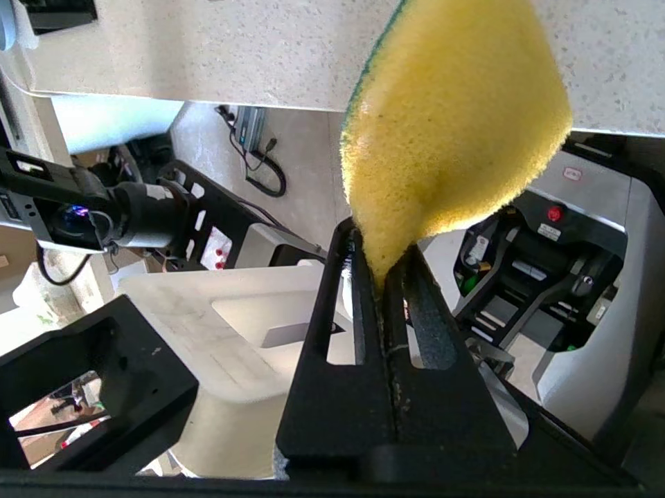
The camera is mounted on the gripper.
(1) From where this photo was taken, how far away is the spot at column 241, row 60?
Solution: 42.7cm
(2) From where the camera sits, does the spot at column 185, row 446 lie nearer than the spot at column 622, row 164?
Solution: Yes
(3) Nearer to camera: the spot at column 35, row 89, or the spot at column 138, row 211?
Solution: The spot at column 138, row 211
(4) How far does the spot at column 35, row 89 sit from the spot at column 138, row 211?
Solution: 64.4cm
(5) The spot at column 32, row 217 is how far from the camera?
Solution: 47.2cm
(6) What's the depth of the spot at column 42, row 382 in this frame?
Solution: 25.9cm
